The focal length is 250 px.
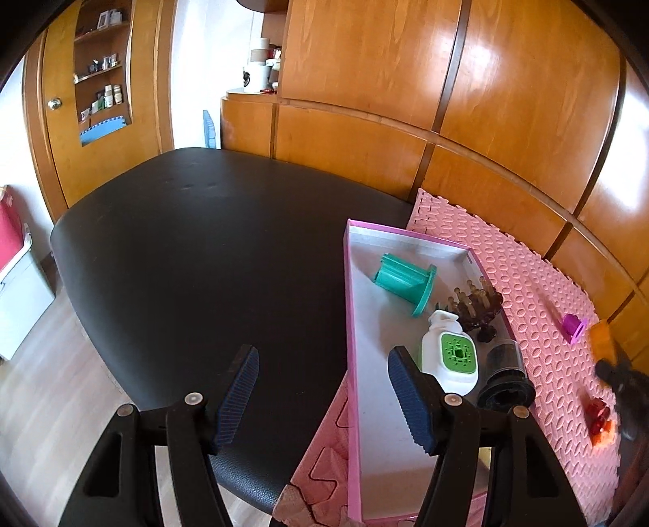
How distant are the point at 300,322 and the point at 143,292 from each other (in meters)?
0.209

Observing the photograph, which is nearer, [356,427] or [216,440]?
[216,440]

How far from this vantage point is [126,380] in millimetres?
192

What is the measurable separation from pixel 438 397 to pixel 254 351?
0.083 meters

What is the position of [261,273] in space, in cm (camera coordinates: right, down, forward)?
(-7.6, -1.1, 30.2)

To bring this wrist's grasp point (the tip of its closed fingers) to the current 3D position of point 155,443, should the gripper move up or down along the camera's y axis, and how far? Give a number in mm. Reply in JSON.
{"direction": "down", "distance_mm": 21}

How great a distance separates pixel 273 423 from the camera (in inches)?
7.20

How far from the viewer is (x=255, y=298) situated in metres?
0.275

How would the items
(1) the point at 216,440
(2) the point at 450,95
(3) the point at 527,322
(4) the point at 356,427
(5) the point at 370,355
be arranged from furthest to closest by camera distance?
(2) the point at 450,95 → (3) the point at 527,322 → (5) the point at 370,355 → (4) the point at 356,427 → (1) the point at 216,440

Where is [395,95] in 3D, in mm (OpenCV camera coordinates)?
(148, -386, 389)

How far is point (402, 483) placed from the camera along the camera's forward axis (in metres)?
0.135

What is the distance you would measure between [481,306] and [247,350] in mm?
216

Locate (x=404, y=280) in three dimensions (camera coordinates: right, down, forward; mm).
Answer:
(82, -2, 241)

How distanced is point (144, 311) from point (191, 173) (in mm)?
412

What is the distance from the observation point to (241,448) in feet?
0.536

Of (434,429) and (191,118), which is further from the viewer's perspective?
(191,118)

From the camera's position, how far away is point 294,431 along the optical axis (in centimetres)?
17.9

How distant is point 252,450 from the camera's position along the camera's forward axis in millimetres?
164

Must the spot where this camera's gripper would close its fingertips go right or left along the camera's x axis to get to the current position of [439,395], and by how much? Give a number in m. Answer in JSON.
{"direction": "right", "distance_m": 0.043}

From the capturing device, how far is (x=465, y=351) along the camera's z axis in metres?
0.176

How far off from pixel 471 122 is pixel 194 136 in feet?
5.234

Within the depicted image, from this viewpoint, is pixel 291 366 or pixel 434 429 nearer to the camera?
pixel 434 429

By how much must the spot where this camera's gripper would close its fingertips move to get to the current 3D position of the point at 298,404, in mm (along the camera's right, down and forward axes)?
(-21, 70, 66)

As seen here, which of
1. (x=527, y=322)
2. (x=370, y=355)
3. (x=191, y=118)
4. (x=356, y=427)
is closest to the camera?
(x=356, y=427)

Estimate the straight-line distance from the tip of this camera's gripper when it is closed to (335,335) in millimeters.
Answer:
122

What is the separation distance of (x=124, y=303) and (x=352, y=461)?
0.311m

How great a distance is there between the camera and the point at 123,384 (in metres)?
0.194
